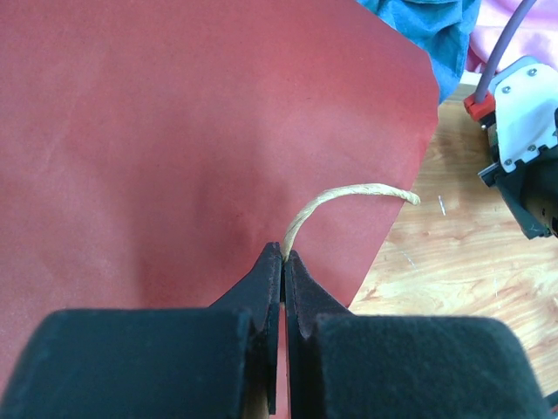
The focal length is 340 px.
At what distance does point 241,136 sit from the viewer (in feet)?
0.53

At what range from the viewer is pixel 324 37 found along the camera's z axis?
181mm

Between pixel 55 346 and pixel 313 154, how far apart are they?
15.0 cm

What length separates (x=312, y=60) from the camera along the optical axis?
0.18 metres

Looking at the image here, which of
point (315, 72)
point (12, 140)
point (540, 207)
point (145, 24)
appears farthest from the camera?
point (540, 207)

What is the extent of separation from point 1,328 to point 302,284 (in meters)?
0.11

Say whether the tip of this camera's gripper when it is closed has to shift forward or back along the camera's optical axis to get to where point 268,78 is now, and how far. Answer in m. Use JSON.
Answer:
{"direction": "forward", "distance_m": 0.021}

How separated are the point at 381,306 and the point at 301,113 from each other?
0.28 meters

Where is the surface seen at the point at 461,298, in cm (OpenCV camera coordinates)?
(23.1, 11.1, 44.0)

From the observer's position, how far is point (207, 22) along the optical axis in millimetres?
163

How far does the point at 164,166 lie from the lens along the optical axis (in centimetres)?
14.9

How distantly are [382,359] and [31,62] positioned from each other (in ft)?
0.54

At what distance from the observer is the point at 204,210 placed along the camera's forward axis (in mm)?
153

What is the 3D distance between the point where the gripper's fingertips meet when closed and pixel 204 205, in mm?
41

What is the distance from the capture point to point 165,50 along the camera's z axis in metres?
0.15

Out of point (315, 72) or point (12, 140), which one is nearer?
point (12, 140)

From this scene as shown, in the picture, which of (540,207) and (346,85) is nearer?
(346,85)

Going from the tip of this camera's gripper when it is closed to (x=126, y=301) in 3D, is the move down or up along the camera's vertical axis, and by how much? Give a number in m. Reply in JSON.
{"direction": "down", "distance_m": 0.019}

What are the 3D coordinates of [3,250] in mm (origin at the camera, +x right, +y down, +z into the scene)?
(-106, 14, 127)

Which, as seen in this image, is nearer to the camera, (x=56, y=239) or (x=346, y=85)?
(x=56, y=239)

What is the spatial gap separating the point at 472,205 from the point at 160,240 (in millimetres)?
445

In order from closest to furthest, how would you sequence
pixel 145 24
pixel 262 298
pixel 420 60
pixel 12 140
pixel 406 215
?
pixel 262 298, pixel 12 140, pixel 145 24, pixel 420 60, pixel 406 215

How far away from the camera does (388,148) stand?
0.591 ft

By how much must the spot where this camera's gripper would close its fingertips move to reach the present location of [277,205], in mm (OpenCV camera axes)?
(-2, -22, 14)

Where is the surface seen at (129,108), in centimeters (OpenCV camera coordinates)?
(-6.7, -4.5, 14.6)

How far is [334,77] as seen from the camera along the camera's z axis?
0.18 meters

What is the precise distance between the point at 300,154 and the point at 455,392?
0.481ft
